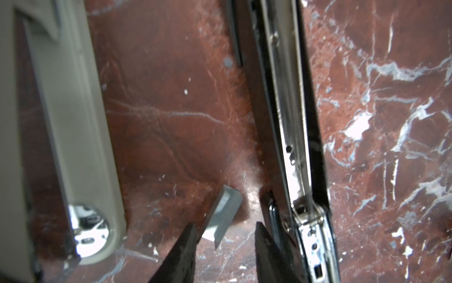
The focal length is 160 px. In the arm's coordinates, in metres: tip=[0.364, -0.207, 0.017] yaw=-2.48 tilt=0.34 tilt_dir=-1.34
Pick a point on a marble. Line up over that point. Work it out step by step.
Marble: at (186, 143)
Going straight down, the gripper lands at: (223, 228)
Error right in the picture ~ -0.020 m
Error up in the picture ~ 0.050 m
Picture right, in the arm's axes = (cos(yaw), sin(yaw)) = (cos(-2.48), sin(-2.48)) = (-0.789, -0.614)
Picture up, in the arm's axes = (-sin(yaw), cos(yaw)) = (0.614, -0.789)
Move = error right * picture right + error up * picture up = -0.020 * (-0.789, -0.614) + 0.050 * (0.614, -0.789) = (0.046, -0.027) m
Goal = tip + move = (0.364, -0.207) + (0.046, -0.027) = (0.410, -0.234) m
Distance to move = sqrt(0.046**2 + (-0.027)**2) = 0.053 m
Lined up to begin with (within 0.02 m)? 0.053 >= 0.02, so no
